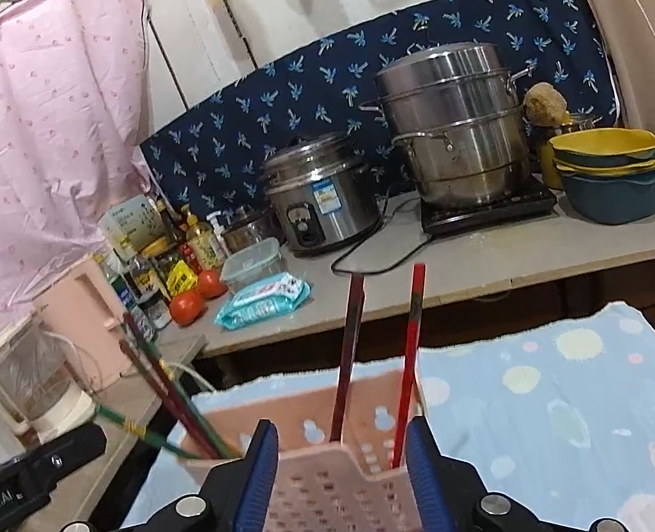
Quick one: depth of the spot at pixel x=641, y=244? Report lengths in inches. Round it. 19
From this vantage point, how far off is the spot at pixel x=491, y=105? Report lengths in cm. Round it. 66
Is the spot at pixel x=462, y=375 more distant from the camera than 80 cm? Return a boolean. False
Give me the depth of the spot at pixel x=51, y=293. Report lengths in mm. 630
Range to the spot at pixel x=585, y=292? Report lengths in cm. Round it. 65
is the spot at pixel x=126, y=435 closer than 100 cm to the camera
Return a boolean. True
